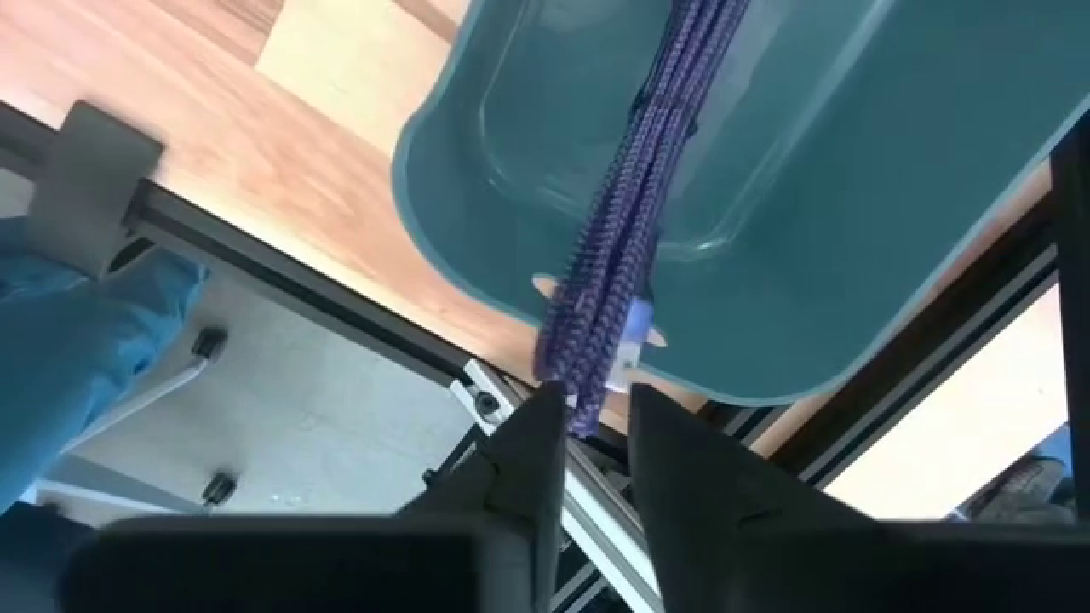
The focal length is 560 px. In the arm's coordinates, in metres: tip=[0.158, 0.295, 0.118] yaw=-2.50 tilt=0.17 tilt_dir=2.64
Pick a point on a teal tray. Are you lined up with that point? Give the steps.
Teal tray: at (818, 222)
Spot straight below the gripper: (553, 204)
Offset right in the picture ≈ 0.094 m
Offset up in the picture ≈ 0.000 m
Picture right, in the arm's axes = (cos(yaw), sin(yaw)) = (cos(-2.50), sin(-2.50)) = (-0.801, -0.598)
Picture up, in the arm's axes = (-sin(yaw), cos(yaw)) = (0.598, -0.801)
Move = offset right × picture right + offset up × picture up = 0.094 × (-0.801, -0.598) + 0.000 × (0.598, -0.801) = (-0.075, -0.056) m
Target = tip + move = (0.158, 0.295) + (-0.075, -0.056) = (0.083, 0.239) m
Length of the move = √((-0.075)² + (-0.056)²) = 0.094 m
Lined up (within 0.02 m)? 0.094 ≥ 0.02, so no
